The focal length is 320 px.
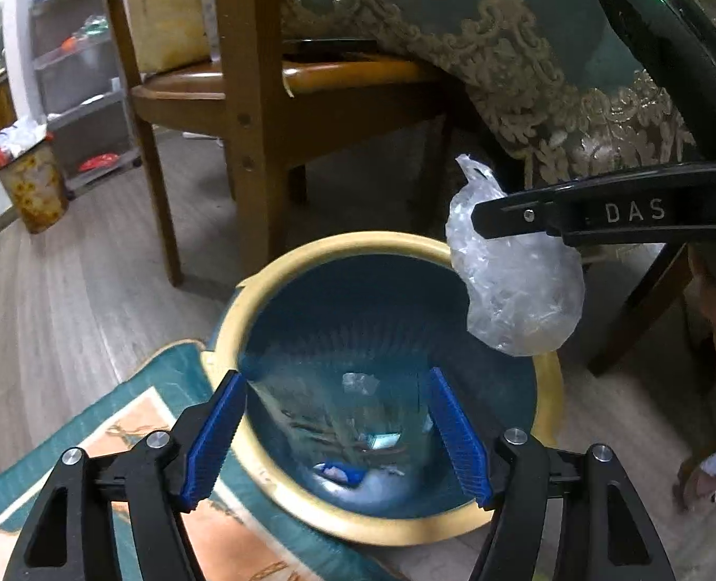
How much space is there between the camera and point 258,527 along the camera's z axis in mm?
154

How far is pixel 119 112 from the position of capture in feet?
2.867

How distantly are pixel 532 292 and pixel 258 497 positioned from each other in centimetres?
19.6

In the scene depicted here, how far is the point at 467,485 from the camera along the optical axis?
7.7cm

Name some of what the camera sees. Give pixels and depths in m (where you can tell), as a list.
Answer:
- patterned rug [90,449]: 0.161 m
- bag [517,286]: 0.139 m
- blue blister pack [338,411]
- full waste basket [36,185]

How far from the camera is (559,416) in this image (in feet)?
0.623

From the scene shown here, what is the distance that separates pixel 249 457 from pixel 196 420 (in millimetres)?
101

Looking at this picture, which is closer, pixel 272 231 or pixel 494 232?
pixel 494 232

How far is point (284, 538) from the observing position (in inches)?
5.97

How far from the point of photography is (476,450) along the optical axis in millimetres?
77

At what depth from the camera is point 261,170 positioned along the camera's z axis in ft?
0.778

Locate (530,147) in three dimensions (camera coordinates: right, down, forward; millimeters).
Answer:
(176, -143, 270)

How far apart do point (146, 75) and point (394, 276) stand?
436 mm

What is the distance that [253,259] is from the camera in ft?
1.039

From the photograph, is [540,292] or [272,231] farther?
[272,231]

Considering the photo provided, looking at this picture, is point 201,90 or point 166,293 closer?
point 201,90

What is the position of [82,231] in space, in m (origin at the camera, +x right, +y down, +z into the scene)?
(-0.819, -0.181, 0.698)

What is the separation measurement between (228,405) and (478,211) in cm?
13.6
